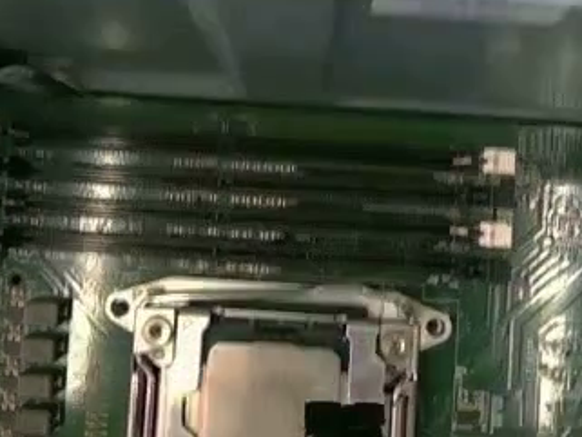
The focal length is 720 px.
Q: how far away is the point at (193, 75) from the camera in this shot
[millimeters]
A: 179 millimeters
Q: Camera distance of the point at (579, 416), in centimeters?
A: 21.8 centimeters
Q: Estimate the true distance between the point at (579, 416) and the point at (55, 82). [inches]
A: 7.2 inches
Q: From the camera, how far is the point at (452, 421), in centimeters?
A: 21.8 centimeters
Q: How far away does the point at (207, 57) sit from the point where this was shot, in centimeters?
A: 15.6 centimeters
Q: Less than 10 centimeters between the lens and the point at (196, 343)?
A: no
